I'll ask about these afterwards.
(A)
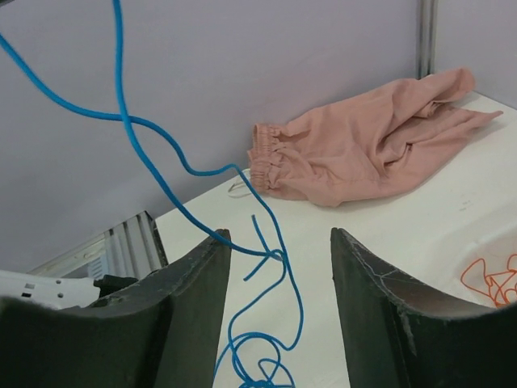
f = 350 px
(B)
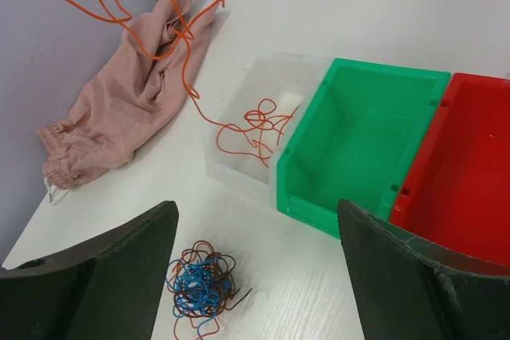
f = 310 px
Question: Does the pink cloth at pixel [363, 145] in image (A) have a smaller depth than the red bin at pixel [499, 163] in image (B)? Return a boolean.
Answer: False

